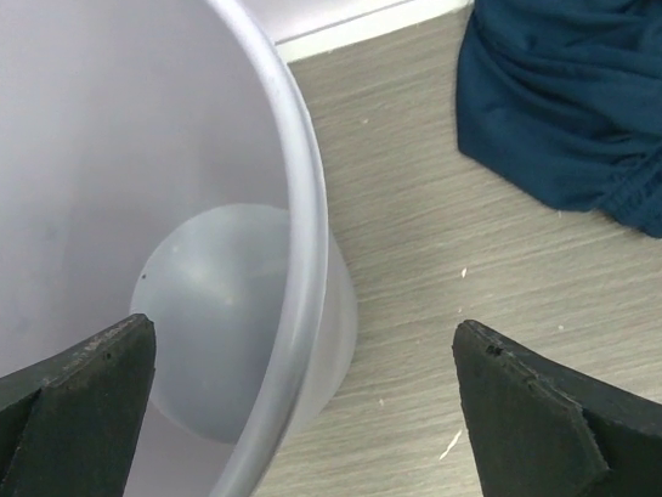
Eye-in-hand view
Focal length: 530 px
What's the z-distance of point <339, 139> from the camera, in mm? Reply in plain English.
In camera coordinates, point <339, 139> has a depth of 434 mm.

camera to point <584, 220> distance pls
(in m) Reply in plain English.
Relative to the camera, point <584, 220> sits at a depth of 0.38 m.

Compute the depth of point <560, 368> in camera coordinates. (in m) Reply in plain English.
Seen from the camera, point <560, 368> lies at a depth of 0.10 m.

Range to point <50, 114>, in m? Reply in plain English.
Point <50, 114> has a depth from the camera of 0.26 m.

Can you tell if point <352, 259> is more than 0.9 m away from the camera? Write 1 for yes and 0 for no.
0

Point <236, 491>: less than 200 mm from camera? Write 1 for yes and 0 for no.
1

